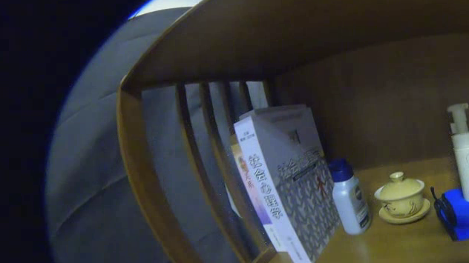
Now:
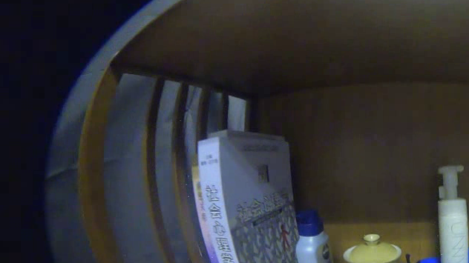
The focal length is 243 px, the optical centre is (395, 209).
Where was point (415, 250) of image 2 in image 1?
[439, 184]
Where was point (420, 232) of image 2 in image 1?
[442, 166]
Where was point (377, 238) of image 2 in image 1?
[401, 175]
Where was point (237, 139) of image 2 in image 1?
[265, 114]
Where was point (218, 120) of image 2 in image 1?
[242, 104]
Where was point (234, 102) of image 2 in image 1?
[252, 86]
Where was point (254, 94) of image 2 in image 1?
[268, 75]
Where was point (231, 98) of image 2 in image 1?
[249, 83]
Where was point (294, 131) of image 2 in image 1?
[312, 96]
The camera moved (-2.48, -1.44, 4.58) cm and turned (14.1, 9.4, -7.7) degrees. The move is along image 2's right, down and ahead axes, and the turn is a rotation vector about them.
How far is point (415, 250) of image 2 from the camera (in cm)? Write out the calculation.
In image 1: (439, 184)
Lens distortion: too large to triangulate
Depth: about 43.1 cm
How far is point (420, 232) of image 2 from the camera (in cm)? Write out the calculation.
In image 1: (442, 166)
Lens distortion: too large to triangulate
Depth: about 42.5 cm
